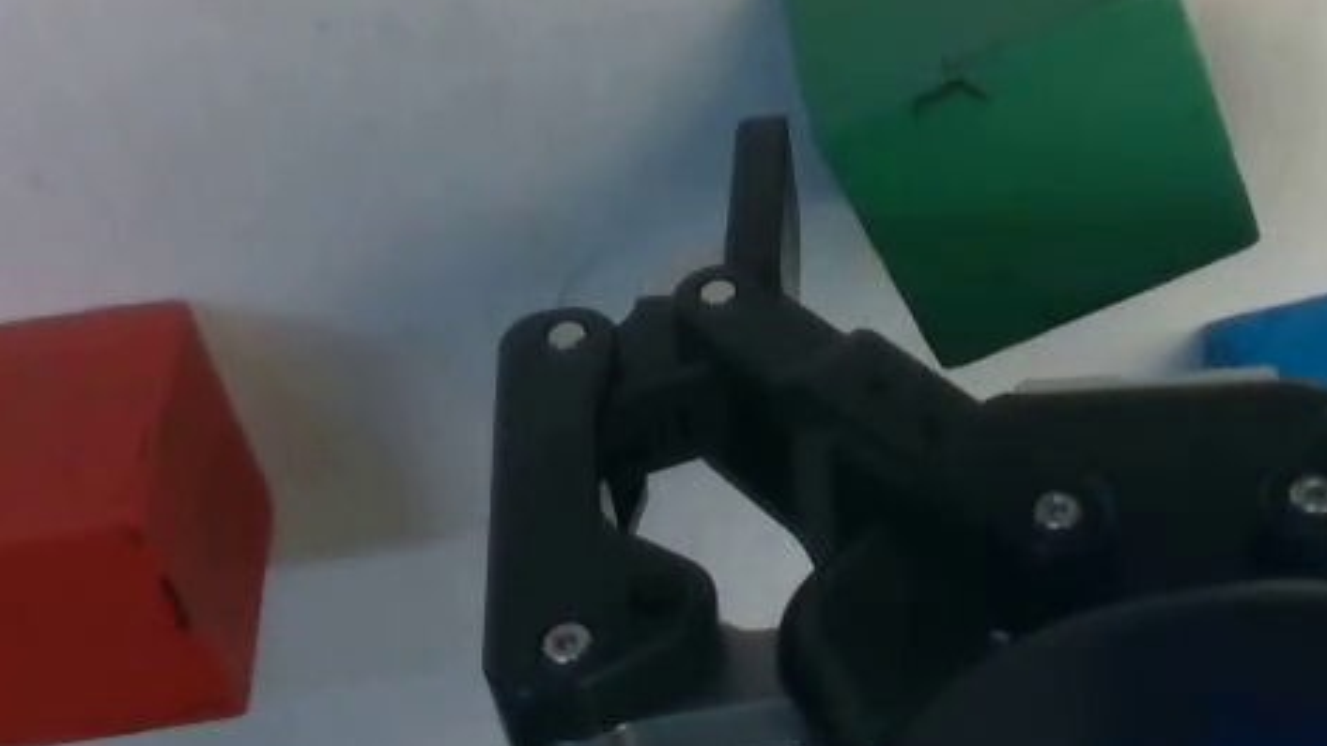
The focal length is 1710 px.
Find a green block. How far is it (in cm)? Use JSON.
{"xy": [1010, 80], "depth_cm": 22.1}
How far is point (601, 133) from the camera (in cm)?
27.3
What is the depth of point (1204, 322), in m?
0.322
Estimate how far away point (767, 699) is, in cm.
14.7
